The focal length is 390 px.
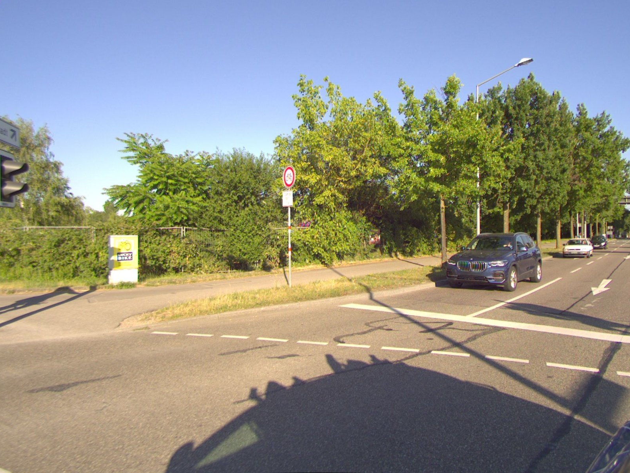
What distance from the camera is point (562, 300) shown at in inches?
366

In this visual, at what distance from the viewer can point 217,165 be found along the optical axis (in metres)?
16.6

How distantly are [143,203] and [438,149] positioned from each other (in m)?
12.5

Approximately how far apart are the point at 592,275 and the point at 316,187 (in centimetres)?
1160

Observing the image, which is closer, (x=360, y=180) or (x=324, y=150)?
(x=324, y=150)

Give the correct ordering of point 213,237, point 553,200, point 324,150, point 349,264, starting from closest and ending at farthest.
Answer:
point 324,150 → point 213,237 → point 349,264 → point 553,200

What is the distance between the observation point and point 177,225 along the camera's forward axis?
1641 centimetres

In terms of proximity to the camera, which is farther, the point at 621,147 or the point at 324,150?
the point at 621,147

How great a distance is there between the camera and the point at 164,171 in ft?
53.4

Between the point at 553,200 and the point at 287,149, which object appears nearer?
the point at 287,149

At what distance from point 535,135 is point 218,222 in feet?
60.6

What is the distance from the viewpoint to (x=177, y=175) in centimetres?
1638

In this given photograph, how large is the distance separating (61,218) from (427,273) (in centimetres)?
3660

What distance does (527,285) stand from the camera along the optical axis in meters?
12.4

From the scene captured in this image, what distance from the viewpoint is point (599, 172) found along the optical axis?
39441mm

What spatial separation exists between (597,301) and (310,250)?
12.0 metres

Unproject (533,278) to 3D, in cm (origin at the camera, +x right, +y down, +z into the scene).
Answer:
(795, 148, 1411)

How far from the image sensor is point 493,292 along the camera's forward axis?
11.0 metres

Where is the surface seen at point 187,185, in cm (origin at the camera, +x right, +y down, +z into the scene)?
(-548, -210, 1692)

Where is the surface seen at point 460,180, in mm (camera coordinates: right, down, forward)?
(6670, -2474, 17840)

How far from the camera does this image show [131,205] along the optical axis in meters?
16.6

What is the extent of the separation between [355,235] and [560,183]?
2147 cm

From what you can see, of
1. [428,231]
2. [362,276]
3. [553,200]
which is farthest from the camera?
[553,200]
